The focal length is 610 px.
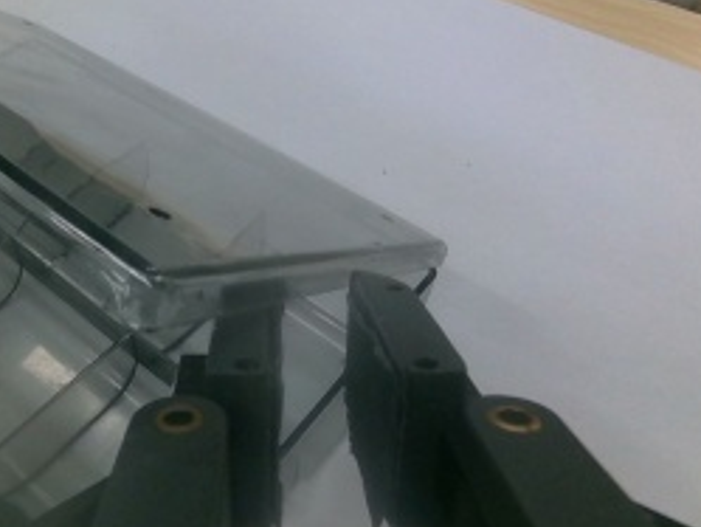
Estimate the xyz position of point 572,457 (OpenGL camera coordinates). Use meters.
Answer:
(0.022, -0.020, -0.065)

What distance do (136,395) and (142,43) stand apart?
0.204m

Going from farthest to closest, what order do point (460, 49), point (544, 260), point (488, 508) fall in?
point (460, 49)
point (544, 260)
point (488, 508)

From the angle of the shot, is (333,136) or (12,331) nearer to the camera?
(12,331)

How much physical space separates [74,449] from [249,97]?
18.0cm

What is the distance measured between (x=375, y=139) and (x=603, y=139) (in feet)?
0.325

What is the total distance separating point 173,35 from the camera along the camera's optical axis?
315 millimetres

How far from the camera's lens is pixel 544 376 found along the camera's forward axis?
8.12 inches

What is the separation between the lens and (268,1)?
1.125ft

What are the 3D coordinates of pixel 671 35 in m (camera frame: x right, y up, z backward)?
(0.185, 0.133, -0.394)

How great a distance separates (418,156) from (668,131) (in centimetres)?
11.4

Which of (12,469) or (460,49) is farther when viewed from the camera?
(460,49)

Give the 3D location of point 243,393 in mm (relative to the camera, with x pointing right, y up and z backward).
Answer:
(-13, -16, -74)

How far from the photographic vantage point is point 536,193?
0.262 metres

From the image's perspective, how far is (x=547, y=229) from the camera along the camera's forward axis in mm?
249

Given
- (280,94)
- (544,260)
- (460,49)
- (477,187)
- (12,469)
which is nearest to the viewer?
(12,469)

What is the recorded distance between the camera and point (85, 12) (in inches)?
12.73

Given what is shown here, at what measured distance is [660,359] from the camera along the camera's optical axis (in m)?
0.216

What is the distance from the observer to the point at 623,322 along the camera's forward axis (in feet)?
0.736

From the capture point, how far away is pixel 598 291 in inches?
9.12

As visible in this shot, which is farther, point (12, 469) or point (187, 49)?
point (187, 49)

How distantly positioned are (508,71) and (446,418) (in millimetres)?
272

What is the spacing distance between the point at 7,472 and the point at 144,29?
0.241 metres
